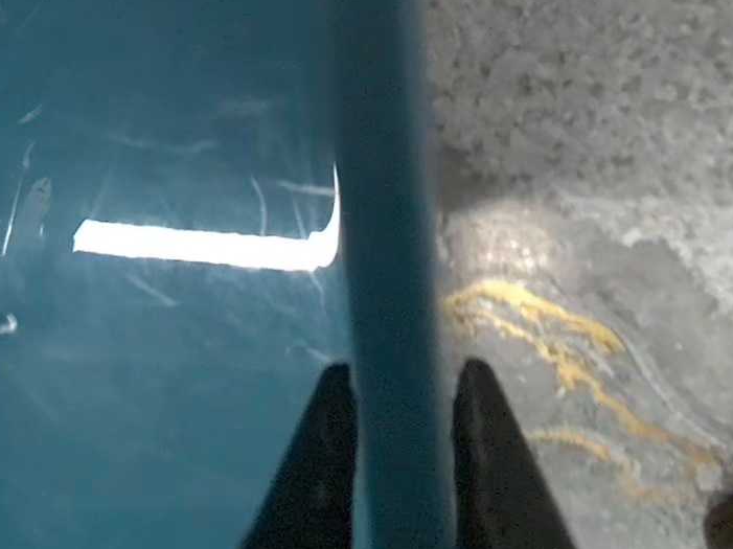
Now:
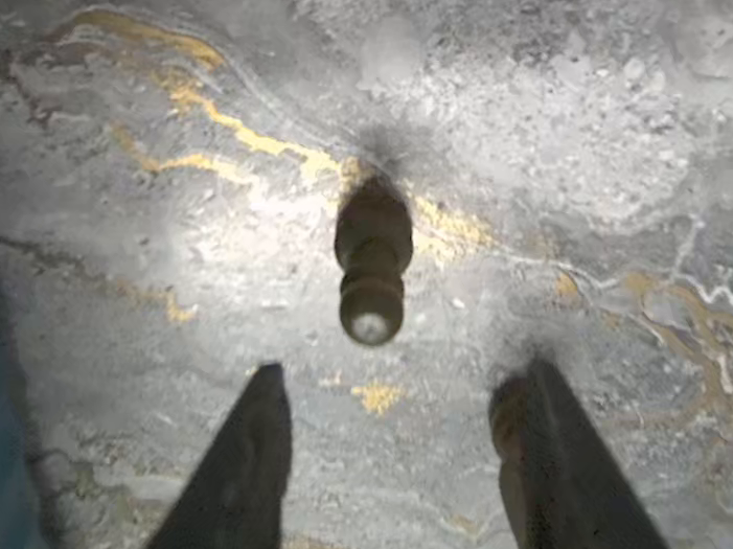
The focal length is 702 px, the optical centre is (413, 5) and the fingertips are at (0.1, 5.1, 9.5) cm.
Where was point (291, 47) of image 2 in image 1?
[701, 344]
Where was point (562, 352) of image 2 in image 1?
out of view
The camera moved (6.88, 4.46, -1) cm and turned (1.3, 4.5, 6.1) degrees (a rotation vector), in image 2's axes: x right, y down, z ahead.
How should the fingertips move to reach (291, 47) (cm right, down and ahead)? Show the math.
Match in image 1: (701, 344)
Lens distortion: small
Corrected for the turn = (701, 344) rotated by (-1.3, -4.5, -6.1) degrees = (675, 324)
Shift in x = 675 − 291 = 384 px
Pixels from centre = 675 − 413 = 262 px
Depth = (focal length × move right − pixels from centre × move ahead) / shift = (702 × 6.88 − 262 × (-1)) / 384 = (4829.76 − (-262)) / 384 = 5091.76 / 384 = 13.3 cm
Right of the camera = (x − centre x) × depth / focal length = (291 − 413) × 13.3 / 702 = -2.3 cm
Down from the camera = (y − centre y) × depth / focal length = (47 − 5) × 13.3 / 702 = 0.8 cm
Offset = (right, down, depth) − fingertips = (-2.3, 0.8, 13.3) − (0.1, 5.1, 9.5) = (-2.4, -4.3, 3.8) cm
Is that point where the fingertips would close? no
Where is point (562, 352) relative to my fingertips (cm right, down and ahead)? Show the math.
Match in image 1: out of view, so can't triangulate
Depth by eye ≈ 15.2 cm
Right of the camera ≈ 3.2 cm
Down from the camera ≈ 7.0 cm
Offset = (right, down, depth) − fingertips = (3.2, 7.0, 15.2) − (0.1, 5.1, 9.5) = (3.1, 1.9, 5.7) cm
Is that point where the fingertips would close? no
